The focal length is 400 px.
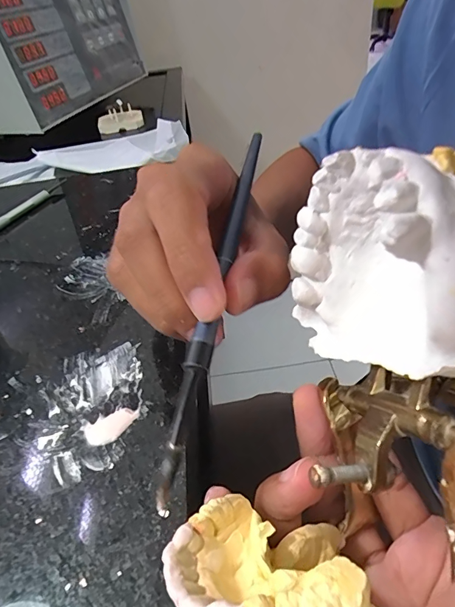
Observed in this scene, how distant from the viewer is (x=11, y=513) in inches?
5.84

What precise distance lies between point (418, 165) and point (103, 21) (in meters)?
0.73

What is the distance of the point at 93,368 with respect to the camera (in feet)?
0.65

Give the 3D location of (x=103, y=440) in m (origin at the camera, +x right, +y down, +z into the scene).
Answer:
(-0.052, 0.058, 0.167)

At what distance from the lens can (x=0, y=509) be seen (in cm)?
15.0

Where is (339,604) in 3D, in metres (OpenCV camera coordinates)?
(0.024, 0.064, 0.085)

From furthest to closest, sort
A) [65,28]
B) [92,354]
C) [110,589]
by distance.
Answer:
[65,28]
[92,354]
[110,589]

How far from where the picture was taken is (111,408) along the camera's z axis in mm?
179

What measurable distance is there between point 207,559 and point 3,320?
0.19 metres

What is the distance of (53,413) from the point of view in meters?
0.18

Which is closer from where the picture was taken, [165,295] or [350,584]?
[350,584]

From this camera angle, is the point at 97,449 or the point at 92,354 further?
the point at 92,354

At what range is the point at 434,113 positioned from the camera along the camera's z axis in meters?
0.25

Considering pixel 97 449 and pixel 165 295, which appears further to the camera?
pixel 97 449

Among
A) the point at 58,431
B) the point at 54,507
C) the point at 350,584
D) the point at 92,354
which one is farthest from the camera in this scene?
the point at 92,354

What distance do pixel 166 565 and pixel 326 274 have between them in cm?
9.8

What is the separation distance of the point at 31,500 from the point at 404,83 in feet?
1.04

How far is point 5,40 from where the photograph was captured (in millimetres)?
482

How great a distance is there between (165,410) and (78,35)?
2.039 ft

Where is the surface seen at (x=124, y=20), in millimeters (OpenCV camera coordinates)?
(-176, -482, 680)

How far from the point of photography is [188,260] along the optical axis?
0.13 metres

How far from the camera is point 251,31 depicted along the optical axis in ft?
3.05

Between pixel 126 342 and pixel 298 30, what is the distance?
40.38 inches
